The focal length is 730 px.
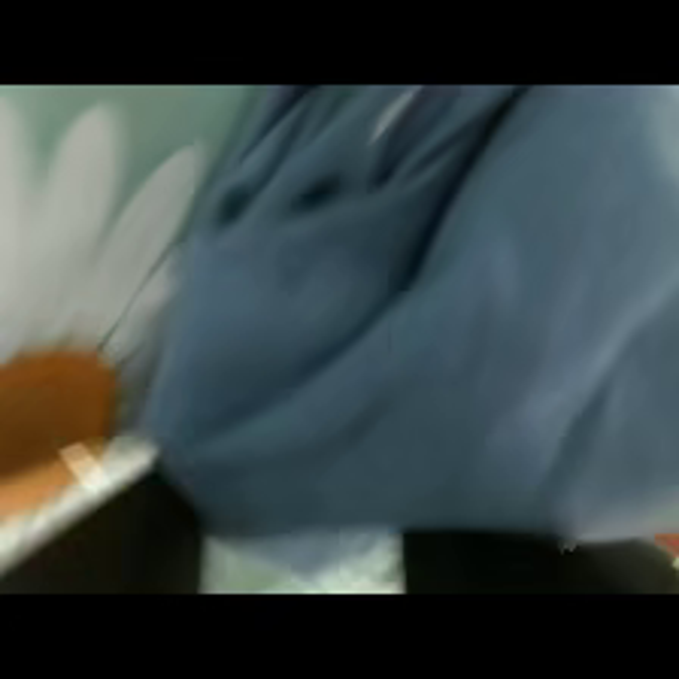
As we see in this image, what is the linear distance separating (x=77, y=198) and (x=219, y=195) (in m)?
0.030

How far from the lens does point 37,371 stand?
13.8 cm

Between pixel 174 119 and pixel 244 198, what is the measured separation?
20 mm

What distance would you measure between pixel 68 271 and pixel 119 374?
28 millimetres

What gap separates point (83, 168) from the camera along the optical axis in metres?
0.128

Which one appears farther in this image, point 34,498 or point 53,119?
point 34,498

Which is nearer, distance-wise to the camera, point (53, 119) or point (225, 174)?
point (53, 119)

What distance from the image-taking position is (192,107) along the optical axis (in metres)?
0.139

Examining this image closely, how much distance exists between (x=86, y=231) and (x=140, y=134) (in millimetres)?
20

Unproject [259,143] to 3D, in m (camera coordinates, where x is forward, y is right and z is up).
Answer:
(0.148, -0.012, 0.042)

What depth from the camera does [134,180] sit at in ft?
0.448

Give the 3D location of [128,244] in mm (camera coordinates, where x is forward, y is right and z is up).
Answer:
(142, -36, 21)

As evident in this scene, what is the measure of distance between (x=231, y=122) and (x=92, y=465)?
0.259 ft

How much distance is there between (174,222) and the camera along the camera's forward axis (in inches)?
5.81

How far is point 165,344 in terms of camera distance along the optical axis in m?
0.161

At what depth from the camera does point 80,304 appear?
139 millimetres

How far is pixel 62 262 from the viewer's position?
0.132 metres

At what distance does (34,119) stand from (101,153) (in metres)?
0.014

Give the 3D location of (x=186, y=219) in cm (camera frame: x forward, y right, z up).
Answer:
(15.0, -2.7, 2.7)

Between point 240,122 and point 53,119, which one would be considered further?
point 240,122

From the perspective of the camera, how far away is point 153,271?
0.489 feet
